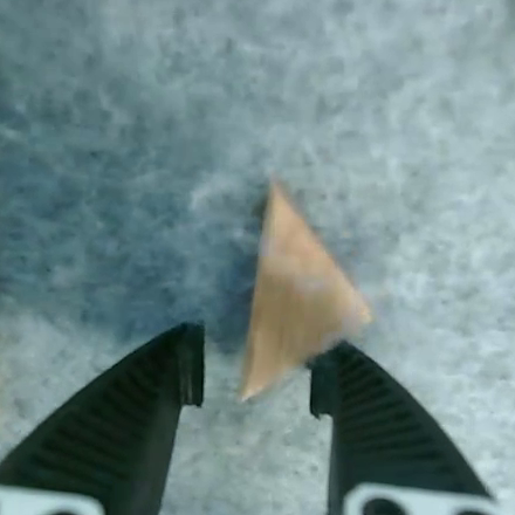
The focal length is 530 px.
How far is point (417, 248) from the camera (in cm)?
10.8
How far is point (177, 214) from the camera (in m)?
0.106
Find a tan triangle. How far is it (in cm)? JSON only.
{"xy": [299, 296], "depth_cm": 11.1}
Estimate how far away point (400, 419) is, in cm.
9.2
